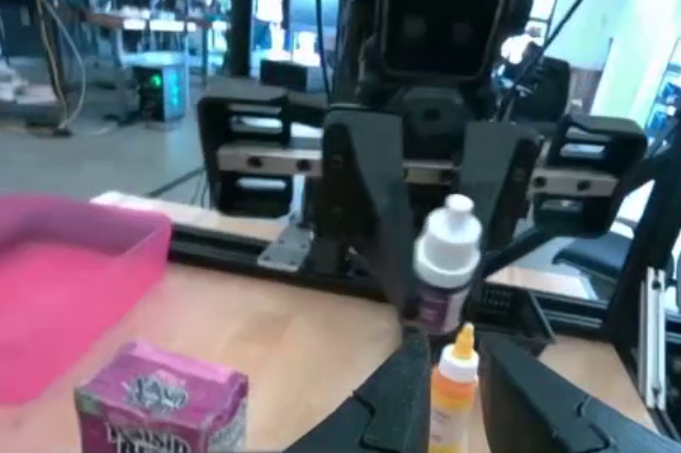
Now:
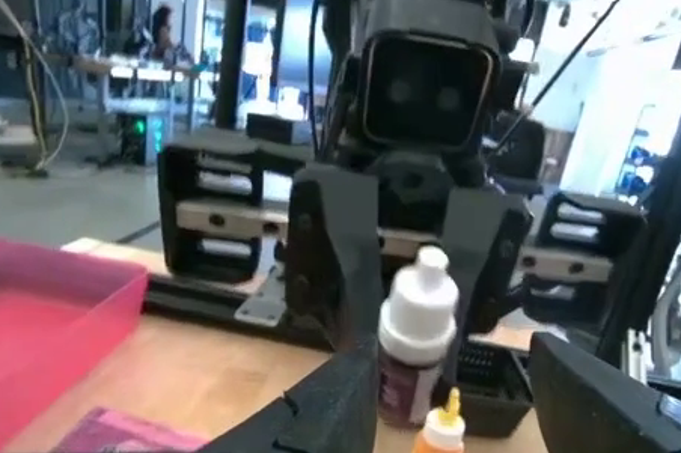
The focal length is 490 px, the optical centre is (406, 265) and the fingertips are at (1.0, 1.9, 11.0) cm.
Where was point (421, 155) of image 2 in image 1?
[438, 89]
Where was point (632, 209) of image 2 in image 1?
[637, 130]
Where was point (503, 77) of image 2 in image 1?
[516, 5]
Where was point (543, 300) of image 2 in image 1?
[553, 213]
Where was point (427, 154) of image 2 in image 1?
[444, 87]
